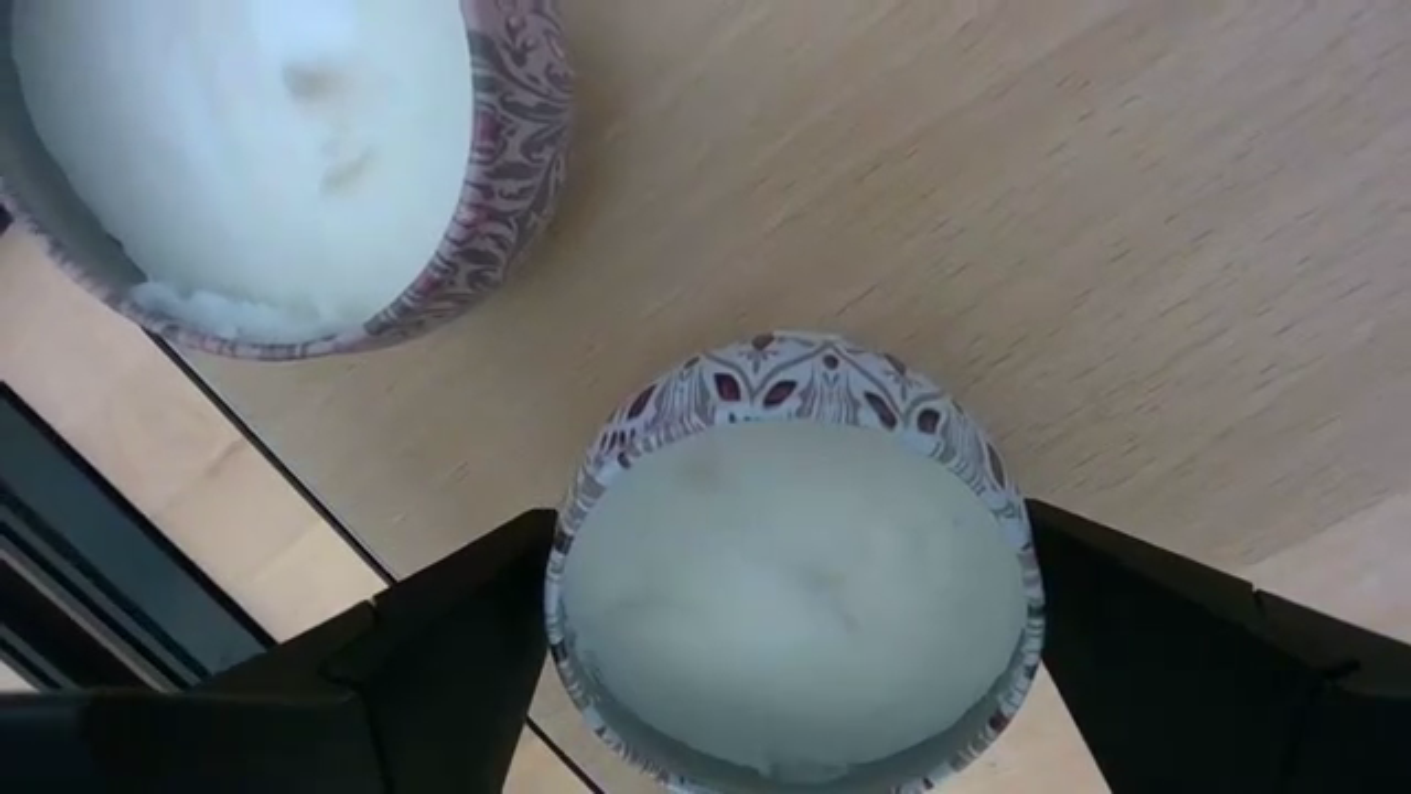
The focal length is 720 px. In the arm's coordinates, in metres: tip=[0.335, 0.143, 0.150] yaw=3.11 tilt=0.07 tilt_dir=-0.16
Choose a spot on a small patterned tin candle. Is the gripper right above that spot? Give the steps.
Small patterned tin candle: pixel (790, 587)
Going straight down, the gripper lands at: (777, 529)
Offset right in the picture ~ 0.001 m
Offset up in the picture ~ 0.004 m
Picture right, in the arm's axes = (cos(yaw), sin(yaw)) = (cos(3.11), sin(3.11)) = (-1.000, 0.032)
Picture up, in the arm's axes = (-sin(yaw), cos(yaw)) = (-0.032, -1.000)
Move = offset right * picture right + offset up * picture up = 0.001 * (-1.000, 0.032) + 0.004 * (-0.032, -1.000) = (-0.001, -0.004) m
Target = tip + move = (0.335, 0.143) + (-0.001, -0.004) = (0.334, 0.139) m
Length of the move = sqrt((-0.001)**2 + (-0.004)**2) = 0.004 m
Lined up (within 0.02 m)? 0.004 < 0.02, so yes
